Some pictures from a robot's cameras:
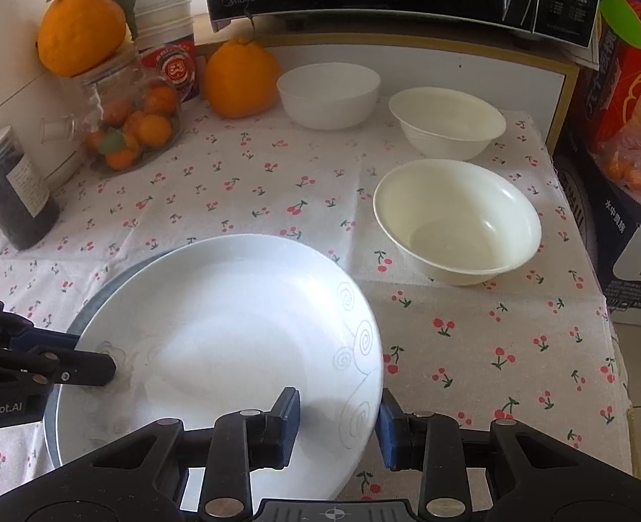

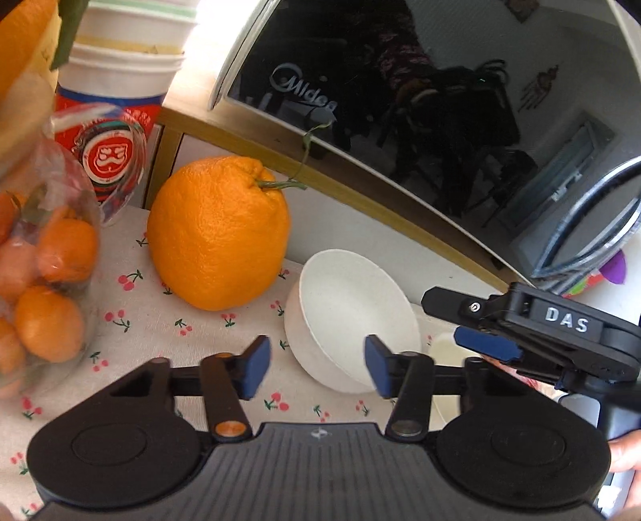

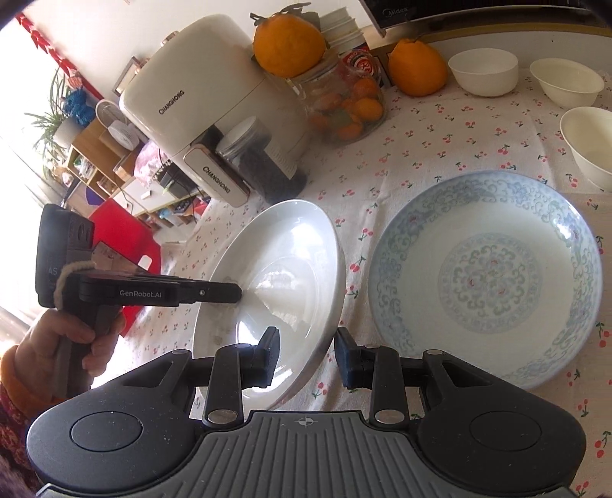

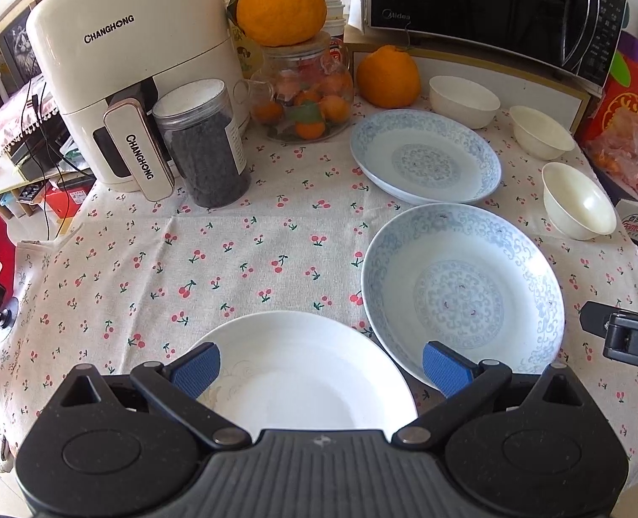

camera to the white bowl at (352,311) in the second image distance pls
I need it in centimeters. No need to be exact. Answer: 25 centimetres
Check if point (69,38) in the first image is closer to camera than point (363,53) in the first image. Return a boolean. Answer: true
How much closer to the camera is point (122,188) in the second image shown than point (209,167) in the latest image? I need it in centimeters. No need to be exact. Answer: 12 centimetres
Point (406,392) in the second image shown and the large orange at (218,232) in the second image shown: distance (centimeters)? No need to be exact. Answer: 12 centimetres
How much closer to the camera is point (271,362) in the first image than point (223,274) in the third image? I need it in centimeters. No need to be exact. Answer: 9 centimetres
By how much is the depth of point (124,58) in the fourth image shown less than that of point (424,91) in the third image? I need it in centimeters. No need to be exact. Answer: 15 centimetres
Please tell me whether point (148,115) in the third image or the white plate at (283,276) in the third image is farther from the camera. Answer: point (148,115) in the third image
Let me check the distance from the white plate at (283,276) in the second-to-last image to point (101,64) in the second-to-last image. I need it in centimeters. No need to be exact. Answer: 149 centimetres
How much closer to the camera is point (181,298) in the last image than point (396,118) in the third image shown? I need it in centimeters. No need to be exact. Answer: 11 centimetres
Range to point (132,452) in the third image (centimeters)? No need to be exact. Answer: 4 centimetres
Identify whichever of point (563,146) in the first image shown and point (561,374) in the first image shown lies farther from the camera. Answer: point (563,146) in the first image shown
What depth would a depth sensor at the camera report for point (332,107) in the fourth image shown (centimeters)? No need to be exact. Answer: 36 centimetres
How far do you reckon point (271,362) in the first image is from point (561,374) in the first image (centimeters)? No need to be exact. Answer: 18 centimetres
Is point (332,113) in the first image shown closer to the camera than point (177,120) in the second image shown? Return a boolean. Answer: false
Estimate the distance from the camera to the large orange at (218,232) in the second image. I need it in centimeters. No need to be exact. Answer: 15 centimetres
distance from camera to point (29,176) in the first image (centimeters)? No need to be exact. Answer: 30 centimetres
